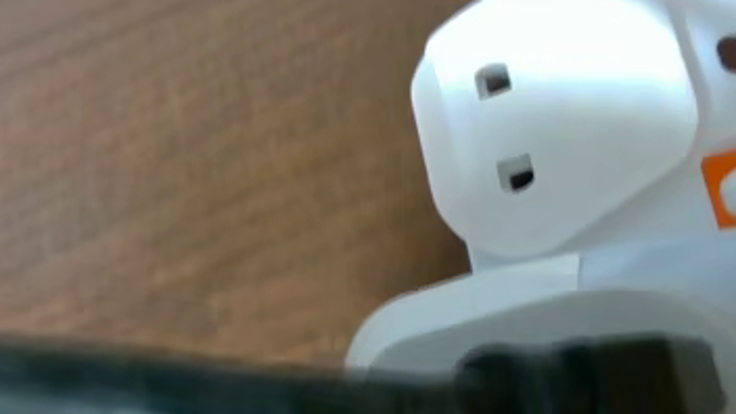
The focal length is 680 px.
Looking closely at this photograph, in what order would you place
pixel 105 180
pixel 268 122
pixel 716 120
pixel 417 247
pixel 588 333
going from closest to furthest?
pixel 588 333
pixel 716 120
pixel 417 247
pixel 268 122
pixel 105 180

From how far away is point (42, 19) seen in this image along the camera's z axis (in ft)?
0.762

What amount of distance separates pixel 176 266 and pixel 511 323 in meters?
0.125

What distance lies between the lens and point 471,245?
0.387 feet

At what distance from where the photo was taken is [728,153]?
0.102 m

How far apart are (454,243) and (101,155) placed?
11.3 cm

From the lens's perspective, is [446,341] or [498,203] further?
[498,203]

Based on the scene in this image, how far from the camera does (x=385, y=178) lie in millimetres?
161

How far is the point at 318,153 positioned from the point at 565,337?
105 millimetres

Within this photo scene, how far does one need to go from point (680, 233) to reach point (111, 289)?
0.499ft

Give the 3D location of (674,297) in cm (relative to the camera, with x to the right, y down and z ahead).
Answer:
(3.5, 1.0, 7.2)

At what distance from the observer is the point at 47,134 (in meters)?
0.221

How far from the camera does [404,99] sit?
0.163 meters

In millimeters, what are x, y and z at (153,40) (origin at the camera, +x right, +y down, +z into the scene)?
(-59, -46, 207)

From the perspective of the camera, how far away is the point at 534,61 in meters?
0.118

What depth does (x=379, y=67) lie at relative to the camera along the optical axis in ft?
0.550

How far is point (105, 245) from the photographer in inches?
7.89

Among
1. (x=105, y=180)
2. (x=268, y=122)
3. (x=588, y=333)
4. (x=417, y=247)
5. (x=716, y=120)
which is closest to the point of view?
(x=588, y=333)

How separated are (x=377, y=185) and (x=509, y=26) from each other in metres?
0.053

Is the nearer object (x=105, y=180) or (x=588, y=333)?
(x=588, y=333)

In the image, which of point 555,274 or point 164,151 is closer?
point 555,274

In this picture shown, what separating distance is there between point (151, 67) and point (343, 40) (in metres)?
0.062

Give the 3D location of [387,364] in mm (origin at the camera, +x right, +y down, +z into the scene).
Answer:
(3, 21, 89)
